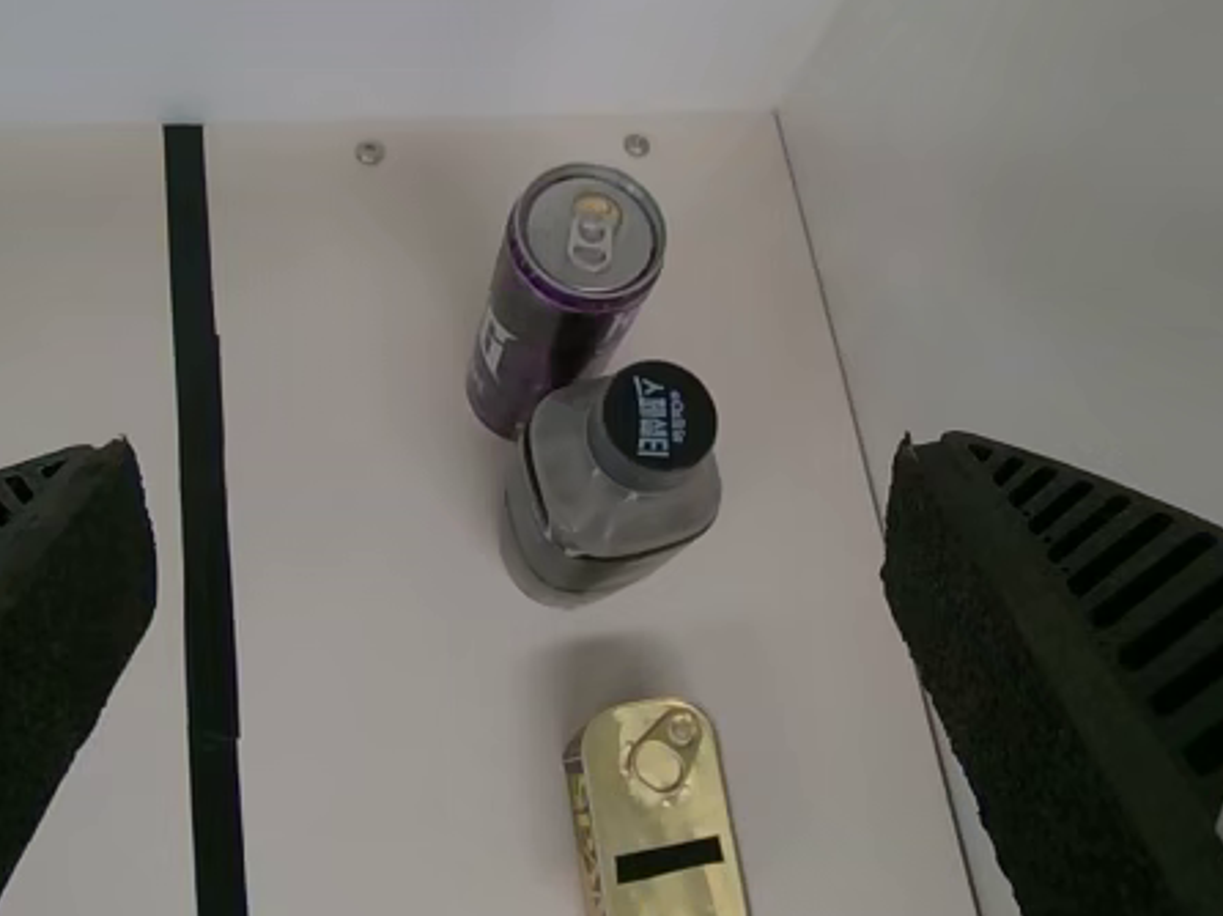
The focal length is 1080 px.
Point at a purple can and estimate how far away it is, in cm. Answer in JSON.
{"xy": [579, 261], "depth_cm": 37.2}
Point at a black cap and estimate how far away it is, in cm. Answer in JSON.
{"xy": [659, 412], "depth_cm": 34.3}
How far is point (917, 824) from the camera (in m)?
0.480
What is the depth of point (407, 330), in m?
0.514
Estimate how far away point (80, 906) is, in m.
0.401
